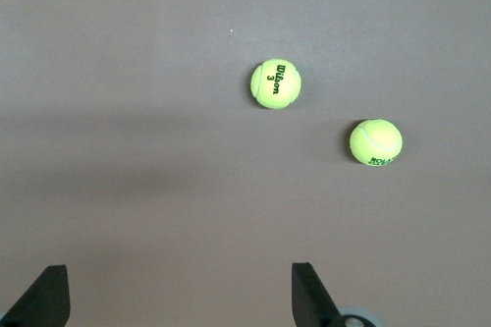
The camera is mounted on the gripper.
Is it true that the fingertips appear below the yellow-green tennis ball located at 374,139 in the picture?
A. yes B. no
A
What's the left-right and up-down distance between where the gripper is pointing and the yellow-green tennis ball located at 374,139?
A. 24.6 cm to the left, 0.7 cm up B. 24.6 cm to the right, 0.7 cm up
B
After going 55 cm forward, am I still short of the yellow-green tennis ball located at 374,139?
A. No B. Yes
A
